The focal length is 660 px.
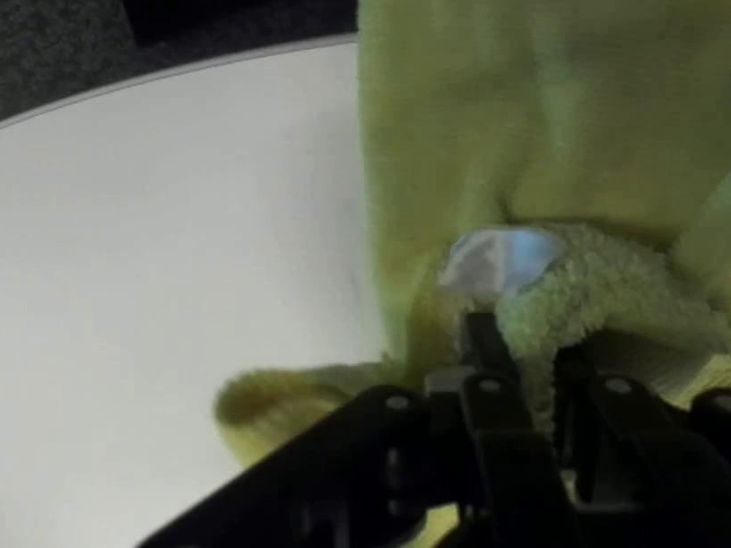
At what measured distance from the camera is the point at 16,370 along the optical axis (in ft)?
0.851

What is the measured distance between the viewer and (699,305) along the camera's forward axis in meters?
0.140

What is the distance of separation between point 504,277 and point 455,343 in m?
0.024

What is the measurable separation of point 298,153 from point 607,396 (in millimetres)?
113

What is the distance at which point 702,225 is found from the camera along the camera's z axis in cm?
14.4

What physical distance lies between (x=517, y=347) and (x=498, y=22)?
0.072m

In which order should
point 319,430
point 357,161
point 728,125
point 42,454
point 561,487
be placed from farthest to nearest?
point 42,454, point 357,161, point 728,125, point 319,430, point 561,487

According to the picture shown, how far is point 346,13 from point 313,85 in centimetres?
83.0

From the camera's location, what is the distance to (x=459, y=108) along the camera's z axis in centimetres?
15.4

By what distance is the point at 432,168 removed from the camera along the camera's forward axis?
6.27 inches

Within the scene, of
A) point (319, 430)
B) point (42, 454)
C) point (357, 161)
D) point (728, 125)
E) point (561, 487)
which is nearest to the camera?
point (561, 487)

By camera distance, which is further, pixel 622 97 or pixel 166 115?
pixel 166 115

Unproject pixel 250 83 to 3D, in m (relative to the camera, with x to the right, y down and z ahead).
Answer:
(-0.033, -0.055, 0.190)

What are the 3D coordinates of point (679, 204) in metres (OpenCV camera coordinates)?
(0.072, -0.016, 0.148)

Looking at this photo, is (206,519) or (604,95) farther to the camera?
(604,95)

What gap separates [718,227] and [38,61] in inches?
45.56

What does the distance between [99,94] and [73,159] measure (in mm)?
25

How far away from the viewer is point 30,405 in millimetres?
263

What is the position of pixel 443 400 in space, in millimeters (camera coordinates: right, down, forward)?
(16, 25, 131)

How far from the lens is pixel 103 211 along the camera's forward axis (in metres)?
0.220

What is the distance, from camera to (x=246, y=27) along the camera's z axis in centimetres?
98.4

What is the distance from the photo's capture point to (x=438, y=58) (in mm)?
151

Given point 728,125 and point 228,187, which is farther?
point 228,187
